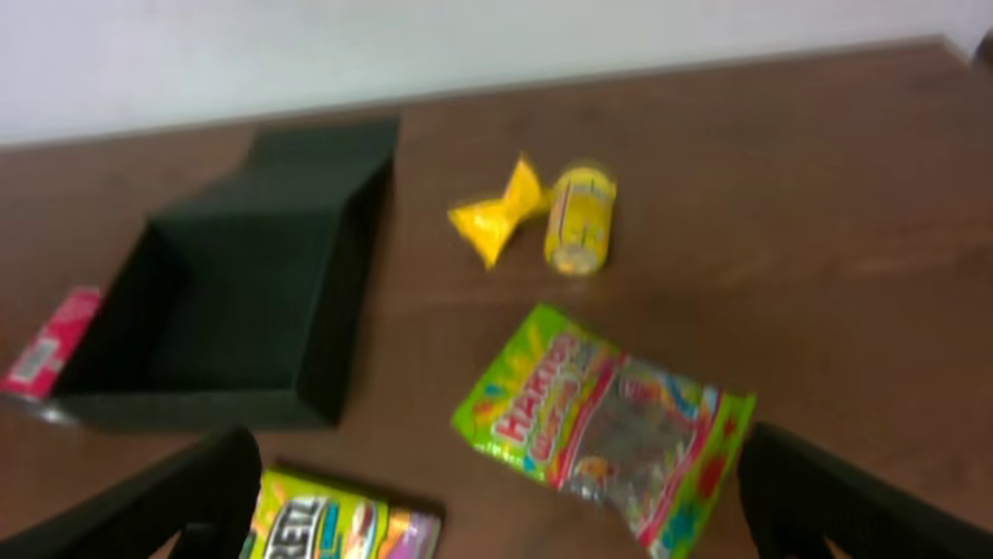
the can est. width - 5.3 cm
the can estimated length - 10.4 cm
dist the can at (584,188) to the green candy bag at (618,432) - 21.6 cm
